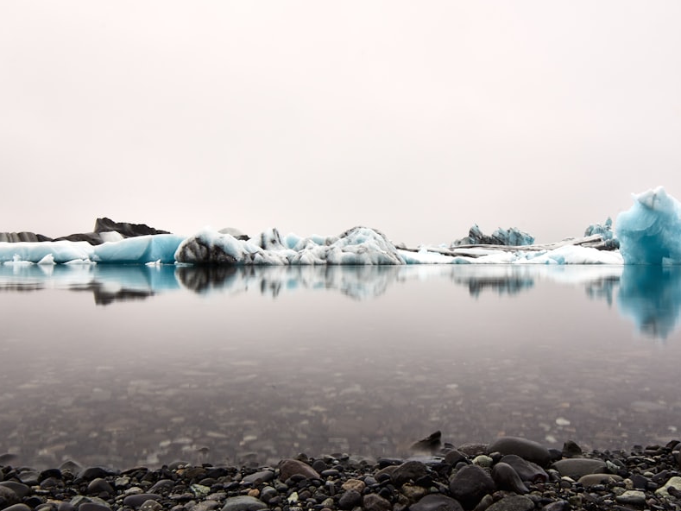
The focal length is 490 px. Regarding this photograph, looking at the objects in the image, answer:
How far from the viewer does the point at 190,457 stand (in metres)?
2.67

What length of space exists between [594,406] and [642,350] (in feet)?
8.13

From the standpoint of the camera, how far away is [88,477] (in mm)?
2447

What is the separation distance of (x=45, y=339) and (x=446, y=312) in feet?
20.8

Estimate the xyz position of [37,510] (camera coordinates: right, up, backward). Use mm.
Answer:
(-1289, -1087, -2142)

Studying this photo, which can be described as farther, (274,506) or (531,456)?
(531,456)

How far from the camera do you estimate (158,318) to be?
7972 mm

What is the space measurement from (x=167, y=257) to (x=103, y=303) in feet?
90.2

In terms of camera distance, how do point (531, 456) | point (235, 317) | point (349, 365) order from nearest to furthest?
point (531, 456) → point (349, 365) → point (235, 317)

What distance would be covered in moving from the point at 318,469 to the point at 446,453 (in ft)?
2.29

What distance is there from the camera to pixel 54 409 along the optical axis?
3.40 meters

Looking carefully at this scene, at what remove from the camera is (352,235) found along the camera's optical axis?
37.8 meters

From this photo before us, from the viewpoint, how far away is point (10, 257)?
4268 centimetres

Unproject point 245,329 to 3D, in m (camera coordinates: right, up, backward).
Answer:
(-1.33, -1.04, -6.90)

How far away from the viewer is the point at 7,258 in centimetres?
4276

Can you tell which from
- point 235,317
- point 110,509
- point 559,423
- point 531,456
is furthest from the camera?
point 235,317

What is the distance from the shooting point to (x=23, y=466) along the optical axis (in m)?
2.59

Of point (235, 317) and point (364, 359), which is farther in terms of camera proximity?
point (235, 317)

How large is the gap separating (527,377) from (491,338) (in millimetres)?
1987

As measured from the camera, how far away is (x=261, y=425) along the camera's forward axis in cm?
309

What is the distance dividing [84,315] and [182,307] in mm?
1802

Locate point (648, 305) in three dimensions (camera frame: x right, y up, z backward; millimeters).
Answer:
(6444, -1060, -9940)

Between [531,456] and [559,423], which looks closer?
[531,456]
